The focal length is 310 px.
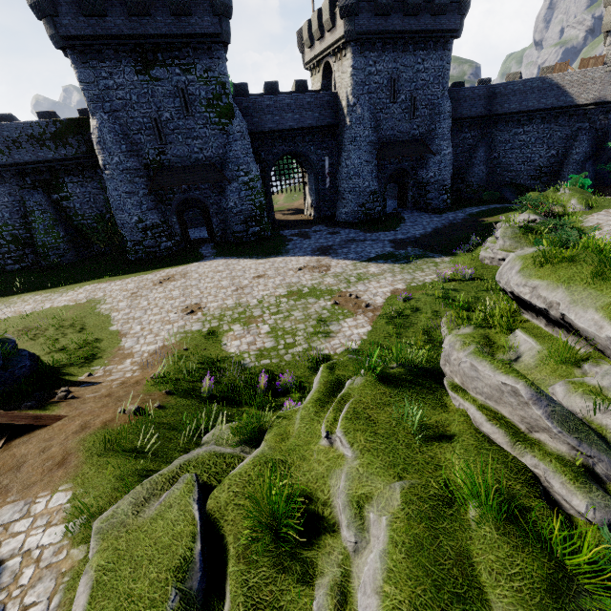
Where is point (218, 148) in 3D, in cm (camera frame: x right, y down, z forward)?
(-693, -1247, 2425)

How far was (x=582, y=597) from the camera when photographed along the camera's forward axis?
311 cm

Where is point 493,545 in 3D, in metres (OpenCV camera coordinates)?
(2.08, 2.66, 3.38)

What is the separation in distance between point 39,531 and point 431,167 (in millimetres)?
34720

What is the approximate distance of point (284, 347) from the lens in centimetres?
1189

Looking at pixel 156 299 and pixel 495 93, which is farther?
pixel 495 93

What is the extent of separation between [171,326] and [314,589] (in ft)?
41.0

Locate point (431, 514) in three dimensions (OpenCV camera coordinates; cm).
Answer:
(153, 254, 372)

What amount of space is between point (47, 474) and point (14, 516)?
2.68 feet

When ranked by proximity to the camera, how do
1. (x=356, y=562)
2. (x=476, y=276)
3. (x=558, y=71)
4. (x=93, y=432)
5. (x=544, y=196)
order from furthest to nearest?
(x=558, y=71) > (x=544, y=196) > (x=476, y=276) > (x=93, y=432) > (x=356, y=562)

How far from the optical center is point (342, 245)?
2277 cm

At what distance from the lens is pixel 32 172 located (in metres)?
23.6

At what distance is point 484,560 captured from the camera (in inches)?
130

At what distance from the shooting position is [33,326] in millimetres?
15367

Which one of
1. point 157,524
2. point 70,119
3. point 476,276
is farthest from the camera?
point 70,119

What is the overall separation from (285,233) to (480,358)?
24630 millimetres

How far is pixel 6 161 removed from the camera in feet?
73.9

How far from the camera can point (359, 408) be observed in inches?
217

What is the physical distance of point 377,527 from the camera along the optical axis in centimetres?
376

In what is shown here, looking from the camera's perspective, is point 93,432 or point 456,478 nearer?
point 456,478

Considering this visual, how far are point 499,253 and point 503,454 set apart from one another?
11932mm

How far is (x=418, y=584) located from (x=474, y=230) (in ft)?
83.5

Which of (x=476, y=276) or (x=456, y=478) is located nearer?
(x=456, y=478)
